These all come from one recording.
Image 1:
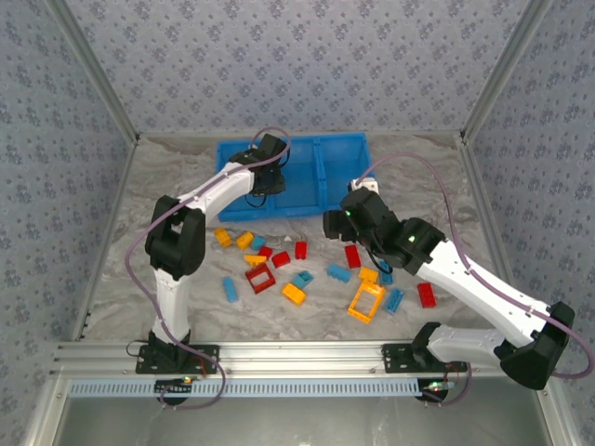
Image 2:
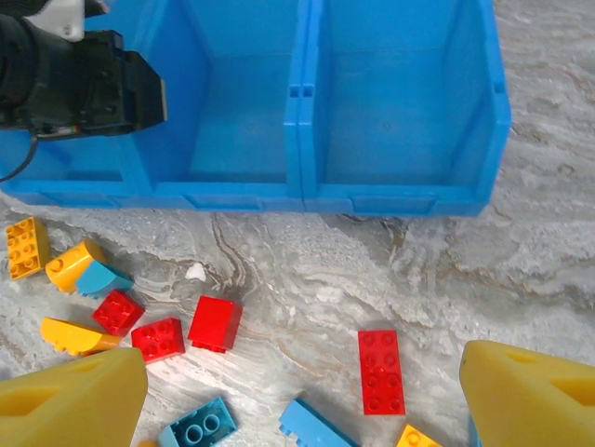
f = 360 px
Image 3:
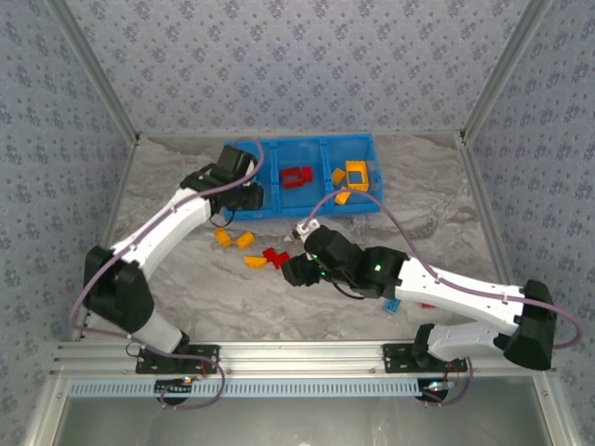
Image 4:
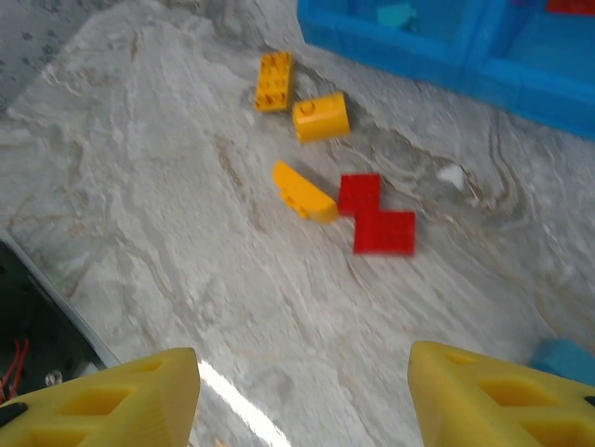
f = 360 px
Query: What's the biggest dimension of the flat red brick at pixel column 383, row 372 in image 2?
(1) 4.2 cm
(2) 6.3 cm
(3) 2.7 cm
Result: 2
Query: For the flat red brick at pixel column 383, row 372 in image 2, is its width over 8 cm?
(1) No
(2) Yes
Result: 1
